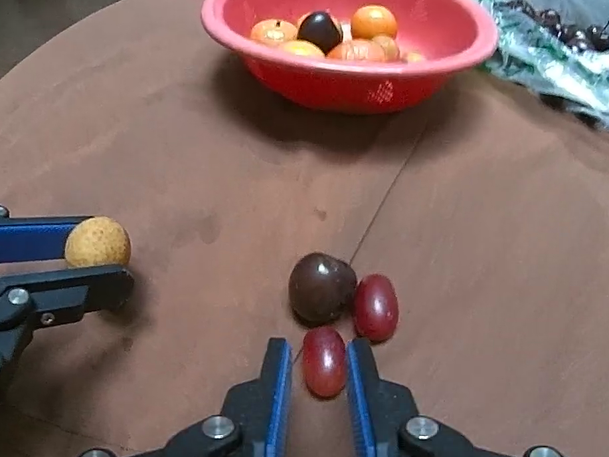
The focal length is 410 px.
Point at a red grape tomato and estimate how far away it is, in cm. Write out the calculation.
Pixel: (323, 362)
Edges: (322, 326), (325, 400)
Apparent size = √((325 - 322)² + (400 - 326)²) = 74 px
True size ≈ 2.8 cm
Distance = focal length × true size / apparent size = 410 × 2.8 / 74 = 15.5 cm
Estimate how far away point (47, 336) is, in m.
0.160
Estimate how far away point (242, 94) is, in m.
0.258
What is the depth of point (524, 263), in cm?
18.9
